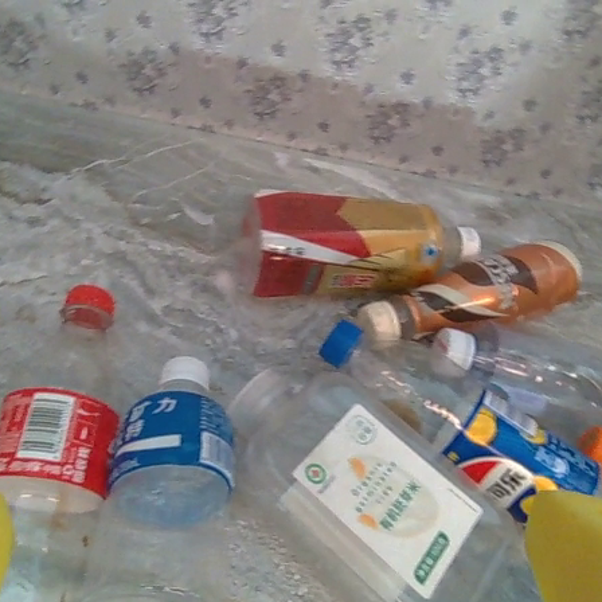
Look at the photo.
Query: Subtracting the camera distance of the red-label bottle at (50, 444) from that of the brown bottle at (503, 282), is the result positive or negative?
Result: positive
Query: If the red-and-gold bottle at (341, 245) is tapped gently on its right side as the camera sees it, so it shifts a bit, are the red-label bottle at (50, 444) and the red-and-gold bottle at (341, 245) further apart or closer together afterwards?
Result: closer together
Query: If the image were rotated 90 degrees counterclockwise, would the red-label bottle at (50, 444) be above or below the red-and-gold bottle at (341, 245)?
Result: below
Query: Counting pixel rows from the top of the image, which of the brown bottle at (503, 282) or the blue-label bottle at (171, 450) has the higher row index?
Result: the blue-label bottle
Query: Would pushing the white-label bottle at (384, 491) away from the blue-label bottle at (171, 450) send it rightward in this image?
Result: yes
Query: Rotate this image 180 degrees: would the white-label bottle at (384, 491) then appear higher than the red-and-gold bottle at (341, 245)?
Result: yes
